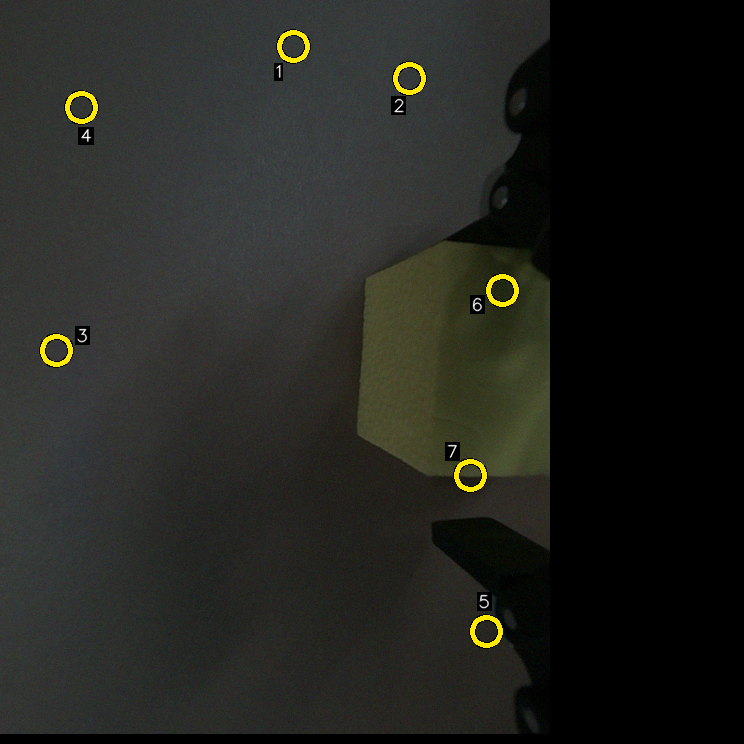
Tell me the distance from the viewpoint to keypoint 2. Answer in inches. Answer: 7
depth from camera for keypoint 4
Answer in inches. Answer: 6
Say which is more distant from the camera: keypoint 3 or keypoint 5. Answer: keypoint 5
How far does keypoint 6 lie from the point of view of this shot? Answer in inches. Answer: 4
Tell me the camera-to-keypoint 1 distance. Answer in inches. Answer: 6
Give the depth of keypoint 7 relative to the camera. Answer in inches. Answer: 4
